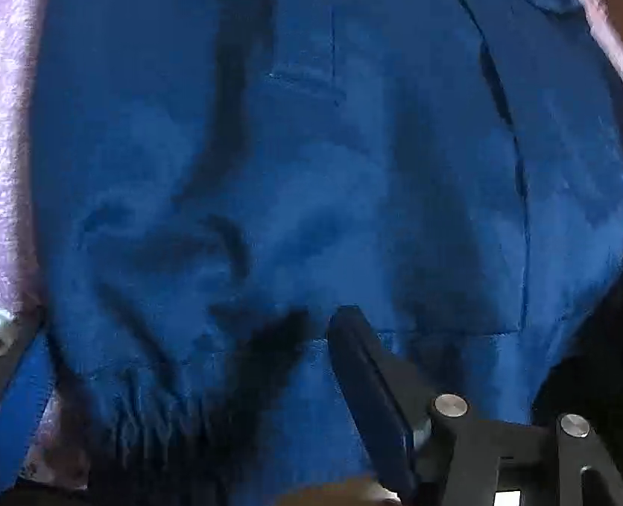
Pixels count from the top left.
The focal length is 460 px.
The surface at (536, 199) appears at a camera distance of 8.6 in.
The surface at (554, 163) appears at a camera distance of 9.4 in.
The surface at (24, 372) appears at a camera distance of 3.0 in.
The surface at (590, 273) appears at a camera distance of 9.6 in.
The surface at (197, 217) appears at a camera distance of 4.6 in.
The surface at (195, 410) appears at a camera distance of 4.4 in.
